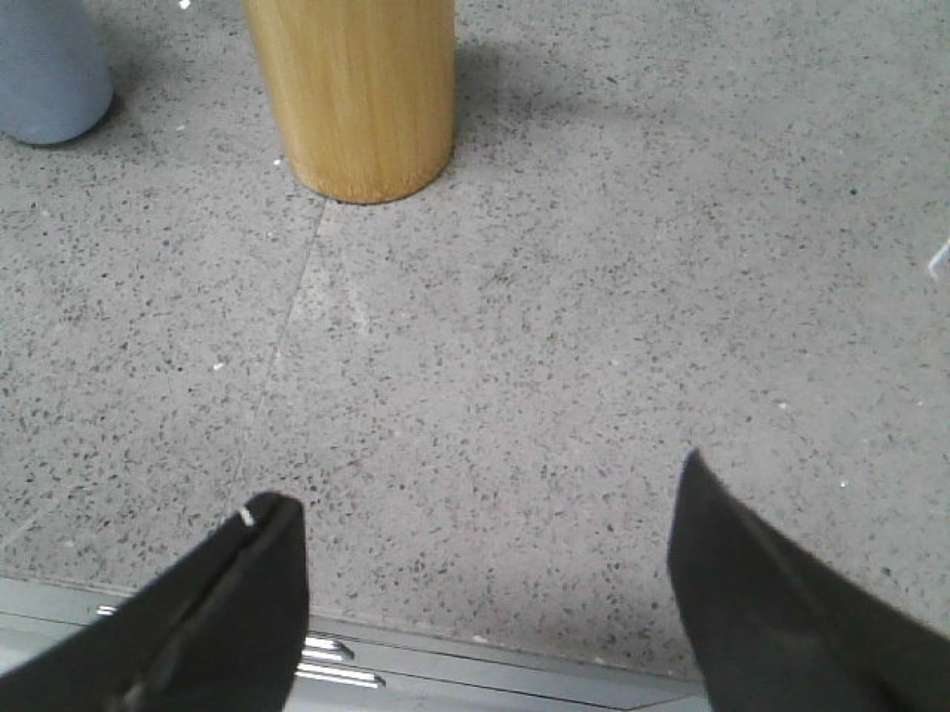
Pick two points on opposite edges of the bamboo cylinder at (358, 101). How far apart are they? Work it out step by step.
True span ~ 7.5 cm
Opposite edges: (272, 101), (453, 101)
Span in the image = 453 - 272 = 181 px
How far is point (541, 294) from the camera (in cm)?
30.8
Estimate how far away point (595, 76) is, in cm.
37.5
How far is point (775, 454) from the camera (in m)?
0.273
